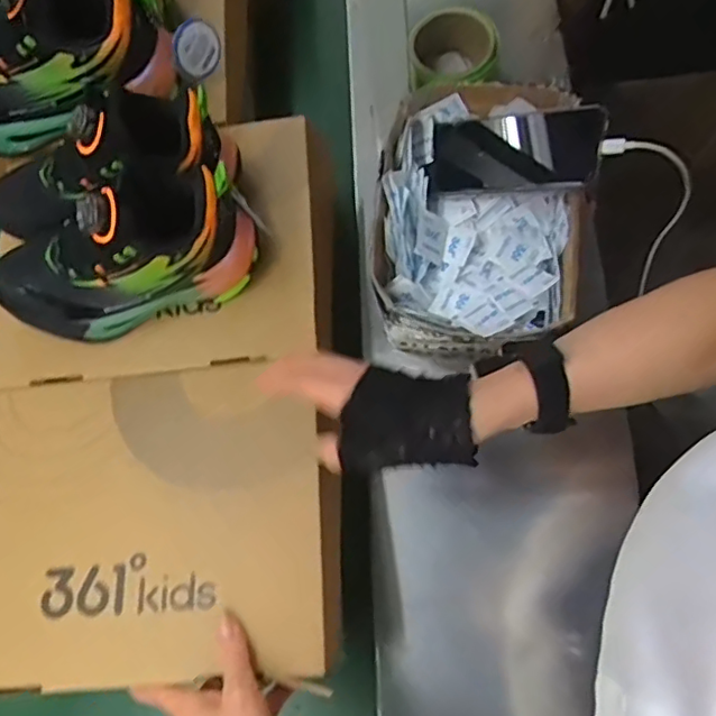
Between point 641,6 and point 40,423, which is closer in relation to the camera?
point 40,423

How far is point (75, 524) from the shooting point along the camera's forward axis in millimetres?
514

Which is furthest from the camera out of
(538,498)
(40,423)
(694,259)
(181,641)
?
(694,259)

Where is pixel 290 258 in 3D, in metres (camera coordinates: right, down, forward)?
(-0.060, -0.087, 0.571)

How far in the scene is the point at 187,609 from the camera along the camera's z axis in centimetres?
47.7

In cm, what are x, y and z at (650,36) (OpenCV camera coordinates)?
(38.7, -42.6, 86.1)

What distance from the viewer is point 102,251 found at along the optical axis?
494mm

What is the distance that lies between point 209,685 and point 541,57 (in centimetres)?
67.5

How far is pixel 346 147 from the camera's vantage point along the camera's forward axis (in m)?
0.71

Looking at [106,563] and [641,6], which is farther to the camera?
[641,6]

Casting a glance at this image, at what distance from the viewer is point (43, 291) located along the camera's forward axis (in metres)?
0.54

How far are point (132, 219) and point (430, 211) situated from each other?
0.26 metres

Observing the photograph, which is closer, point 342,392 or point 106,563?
point 342,392

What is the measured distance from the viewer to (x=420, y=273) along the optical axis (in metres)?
0.59

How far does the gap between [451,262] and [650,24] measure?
0.52 meters

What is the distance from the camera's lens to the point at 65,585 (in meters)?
0.49

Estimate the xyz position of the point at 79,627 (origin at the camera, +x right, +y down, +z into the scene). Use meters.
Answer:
(-0.207, 0.200, 0.482)

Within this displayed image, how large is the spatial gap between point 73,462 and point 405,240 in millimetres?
343

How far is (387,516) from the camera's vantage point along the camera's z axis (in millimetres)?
586

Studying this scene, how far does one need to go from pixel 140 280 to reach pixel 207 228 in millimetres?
70

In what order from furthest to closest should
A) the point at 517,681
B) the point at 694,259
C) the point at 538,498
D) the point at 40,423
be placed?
the point at 694,259
the point at 538,498
the point at 517,681
the point at 40,423

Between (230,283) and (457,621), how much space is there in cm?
38.8

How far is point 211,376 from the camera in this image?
551 mm
